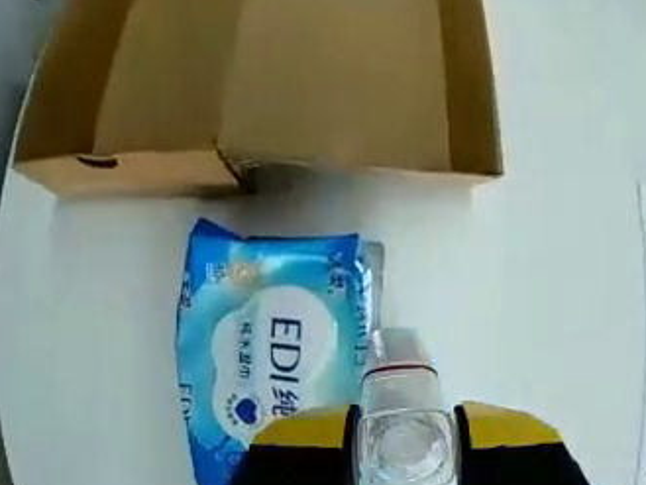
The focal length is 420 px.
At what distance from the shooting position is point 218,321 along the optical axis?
23.9 cm

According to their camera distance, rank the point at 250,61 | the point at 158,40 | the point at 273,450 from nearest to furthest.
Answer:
1. the point at 273,450
2. the point at 250,61
3. the point at 158,40

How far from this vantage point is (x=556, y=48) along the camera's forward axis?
0.279 metres

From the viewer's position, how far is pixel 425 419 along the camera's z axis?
0.349ft

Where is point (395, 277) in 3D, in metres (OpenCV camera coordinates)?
(0.047, 0.023, 0.266)

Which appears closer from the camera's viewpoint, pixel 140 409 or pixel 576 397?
pixel 576 397

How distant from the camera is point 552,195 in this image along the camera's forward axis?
263mm

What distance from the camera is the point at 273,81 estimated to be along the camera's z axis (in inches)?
8.32

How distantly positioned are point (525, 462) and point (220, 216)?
25.0 centimetres

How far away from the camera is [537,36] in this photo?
0.927 feet

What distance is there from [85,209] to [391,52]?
0.864 feet

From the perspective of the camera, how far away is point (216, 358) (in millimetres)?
237

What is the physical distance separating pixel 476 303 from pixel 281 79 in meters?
0.185

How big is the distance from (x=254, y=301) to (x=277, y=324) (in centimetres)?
1.9

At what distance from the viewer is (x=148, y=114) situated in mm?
299

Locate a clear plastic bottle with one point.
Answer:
[407,425]

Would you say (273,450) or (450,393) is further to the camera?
(450,393)

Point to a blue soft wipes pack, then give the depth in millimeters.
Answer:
(266, 360), 229 millimeters

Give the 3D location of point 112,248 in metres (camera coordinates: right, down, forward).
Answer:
(-0.162, 0.006, 0.288)
